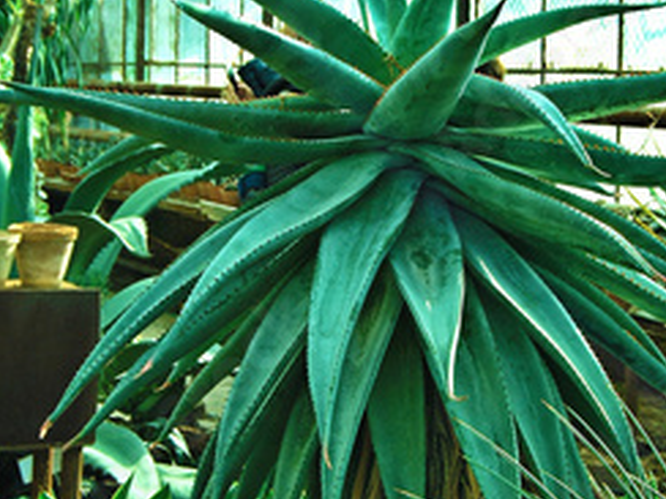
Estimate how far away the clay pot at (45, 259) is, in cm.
344.9
